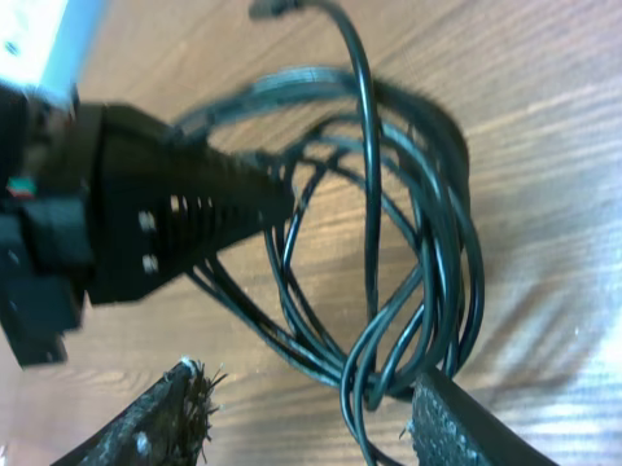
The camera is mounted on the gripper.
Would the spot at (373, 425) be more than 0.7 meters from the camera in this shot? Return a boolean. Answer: False
